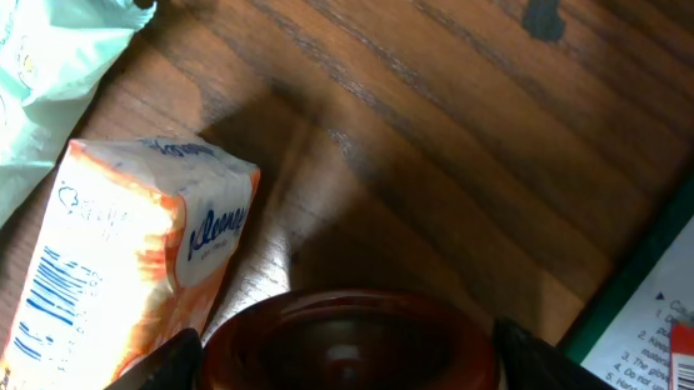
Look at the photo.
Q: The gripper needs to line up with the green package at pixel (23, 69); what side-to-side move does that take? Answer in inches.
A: left by 3.0
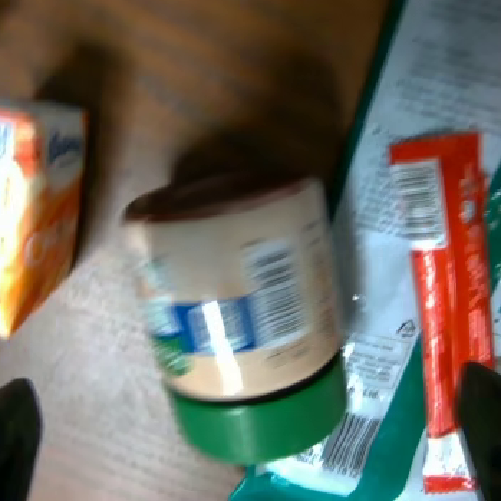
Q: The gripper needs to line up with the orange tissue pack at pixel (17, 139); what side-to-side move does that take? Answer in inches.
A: left by 2.4
